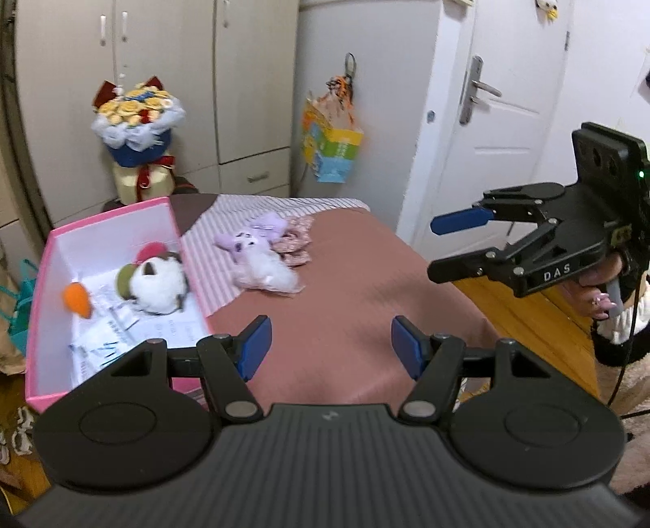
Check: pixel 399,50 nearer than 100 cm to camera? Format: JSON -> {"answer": true}
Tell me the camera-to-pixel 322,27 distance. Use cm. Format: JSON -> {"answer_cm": 91.0}
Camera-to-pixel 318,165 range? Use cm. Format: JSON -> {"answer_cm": 95.3}
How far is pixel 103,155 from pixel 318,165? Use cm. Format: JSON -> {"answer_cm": 74.0}
